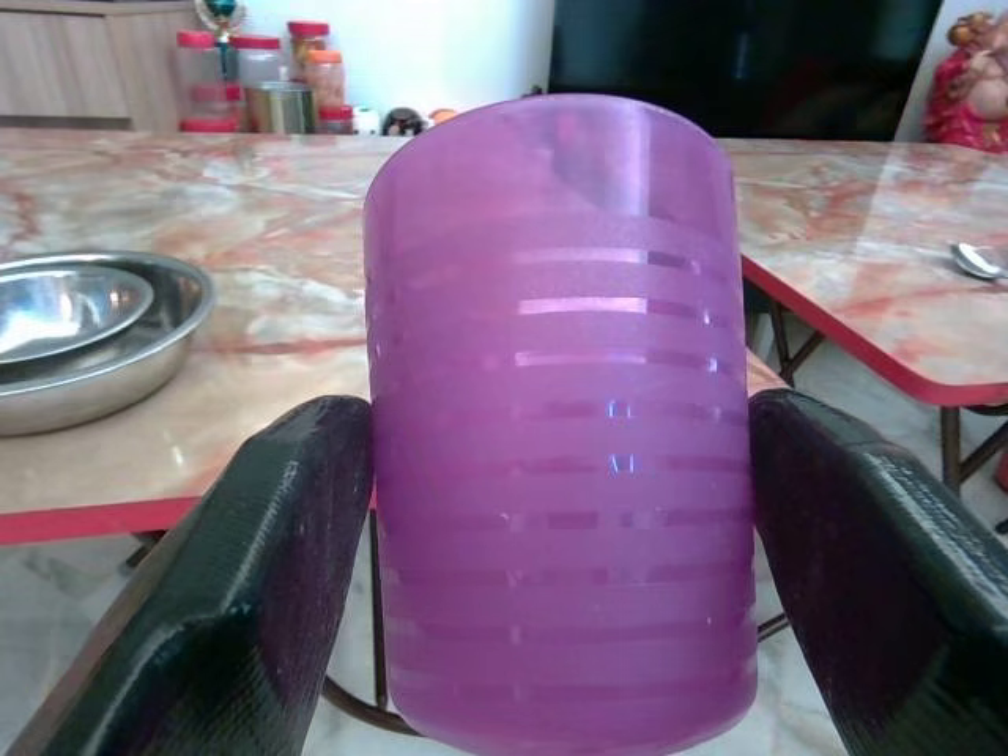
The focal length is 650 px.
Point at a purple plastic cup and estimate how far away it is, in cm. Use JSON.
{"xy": [558, 350], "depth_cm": 8.2}
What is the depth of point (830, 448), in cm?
7.6
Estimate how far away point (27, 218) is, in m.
0.605
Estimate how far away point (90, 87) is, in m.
1.008
